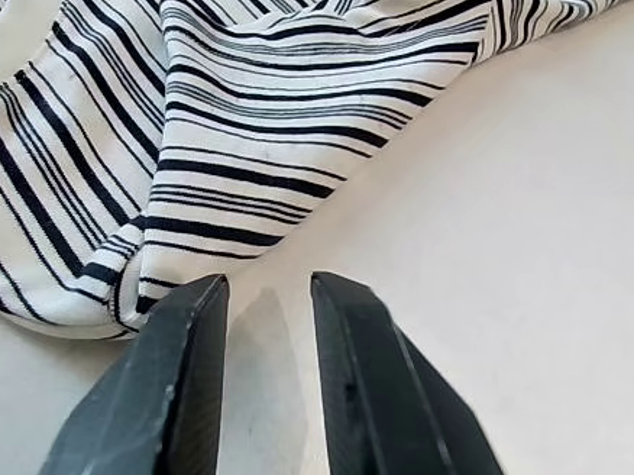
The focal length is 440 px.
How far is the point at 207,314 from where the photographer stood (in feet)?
0.27

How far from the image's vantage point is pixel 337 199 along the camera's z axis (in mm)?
149

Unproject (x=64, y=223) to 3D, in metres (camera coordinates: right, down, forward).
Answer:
(-0.070, -0.004, 0.116)

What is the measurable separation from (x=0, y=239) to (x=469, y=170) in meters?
0.15

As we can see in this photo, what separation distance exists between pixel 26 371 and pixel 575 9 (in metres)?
0.26

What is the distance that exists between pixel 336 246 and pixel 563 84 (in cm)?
13.3

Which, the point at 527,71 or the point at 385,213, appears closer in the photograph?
the point at 385,213

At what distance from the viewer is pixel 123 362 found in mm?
64

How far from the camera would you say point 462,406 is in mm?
64

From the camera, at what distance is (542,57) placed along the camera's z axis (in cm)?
20.7

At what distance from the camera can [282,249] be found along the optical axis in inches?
5.38

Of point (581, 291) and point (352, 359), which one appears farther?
point (581, 291)

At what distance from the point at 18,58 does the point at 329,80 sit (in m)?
0.10

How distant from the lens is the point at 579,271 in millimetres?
156

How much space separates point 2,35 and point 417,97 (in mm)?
141

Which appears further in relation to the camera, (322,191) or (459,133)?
(459,133)

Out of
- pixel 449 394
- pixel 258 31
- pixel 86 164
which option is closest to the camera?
pixel 449 394

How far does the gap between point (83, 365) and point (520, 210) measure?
0.15 m

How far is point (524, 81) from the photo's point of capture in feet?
0.65

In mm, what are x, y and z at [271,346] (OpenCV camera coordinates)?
(-13, 31, 121)

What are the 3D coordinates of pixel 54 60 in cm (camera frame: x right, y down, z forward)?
(-8.7, -5.9, 14.2)

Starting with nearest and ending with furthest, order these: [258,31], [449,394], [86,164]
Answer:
[449,394] → [86,164] → [258,31]

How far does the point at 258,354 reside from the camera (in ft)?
0.39
